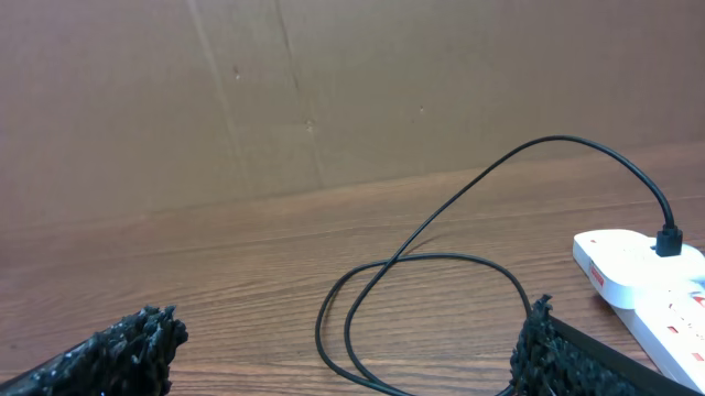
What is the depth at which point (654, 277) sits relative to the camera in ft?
0.836

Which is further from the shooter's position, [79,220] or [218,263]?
[79,220]

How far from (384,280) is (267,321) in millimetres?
132

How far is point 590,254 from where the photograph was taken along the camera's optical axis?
296mm

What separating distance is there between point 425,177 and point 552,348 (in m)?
0.543

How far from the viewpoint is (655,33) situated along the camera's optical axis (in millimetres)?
491

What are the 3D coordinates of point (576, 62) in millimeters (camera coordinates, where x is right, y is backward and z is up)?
(333, -520, 195)

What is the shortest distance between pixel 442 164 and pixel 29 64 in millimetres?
766

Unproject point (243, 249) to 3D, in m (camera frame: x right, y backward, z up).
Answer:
(-0.156, -0.525, -0.078)

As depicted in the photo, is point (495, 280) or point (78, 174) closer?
point (495, 280)

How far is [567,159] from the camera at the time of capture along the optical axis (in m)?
0.561

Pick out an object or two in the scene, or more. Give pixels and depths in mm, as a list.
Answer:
- strip (678, 335): 242 mm

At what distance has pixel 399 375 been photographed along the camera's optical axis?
288 mm

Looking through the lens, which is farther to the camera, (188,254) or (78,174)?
(78,174)

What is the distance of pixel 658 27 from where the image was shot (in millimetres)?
488

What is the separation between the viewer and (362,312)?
35.8cm

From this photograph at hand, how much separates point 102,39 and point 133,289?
43.3cm

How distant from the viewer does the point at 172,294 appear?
458 mm
